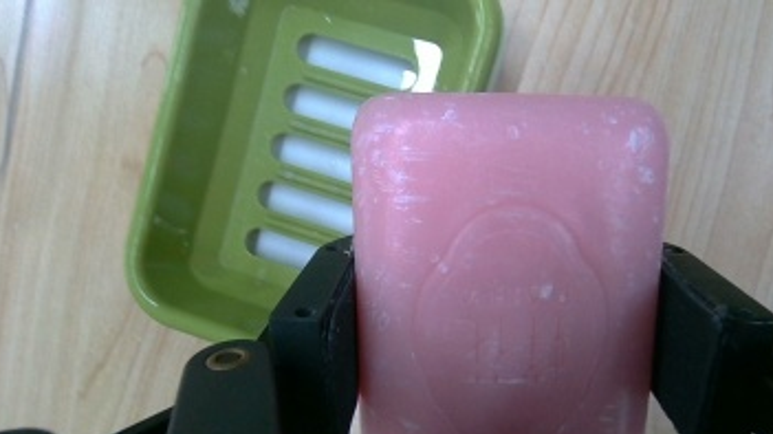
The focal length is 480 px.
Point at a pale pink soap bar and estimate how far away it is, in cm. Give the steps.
Position in the image: (509, 192)
Edges: (360, 307), (655, 307)
Span in pixels = 655 - 360 = 295 px
Real span: about 4.8 cm
Depth = focal length * real span / span in pixels = 480 * 4.8 / 295 = 7.8 cm
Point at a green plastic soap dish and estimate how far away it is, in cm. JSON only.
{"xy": [282, 60], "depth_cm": 16.0}
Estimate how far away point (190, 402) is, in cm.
5.9
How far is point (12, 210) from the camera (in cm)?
18.9
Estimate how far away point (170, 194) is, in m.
0.149
